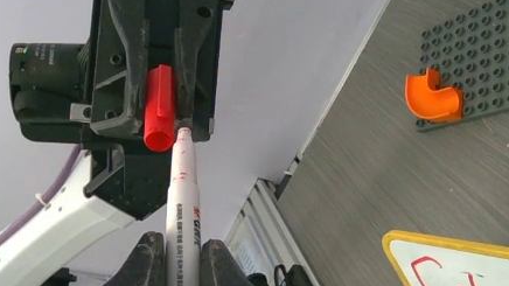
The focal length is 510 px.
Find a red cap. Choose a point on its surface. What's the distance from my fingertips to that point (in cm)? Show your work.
Where the fingertips would meet: at (185, 243), depth: about 14.9 cm
Red cap: at (159, 113), depth: about 18.8 cm
Ahead = object depth - fingertip depth = 18.8 - 14.9 = 3.9 cm
Right of the fingertips: about -1.0 cm
Down from the fingertips: about -4.3 cm
Distance = sqrt(ahead^2 + right^2 + down^2) = sqrt(3.9^2 + (-1.0)^2 + (-4.3)^2) = 5.9 cm
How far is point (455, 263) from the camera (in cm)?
31.8
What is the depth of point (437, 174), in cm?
55.7
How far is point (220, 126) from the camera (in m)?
0.841
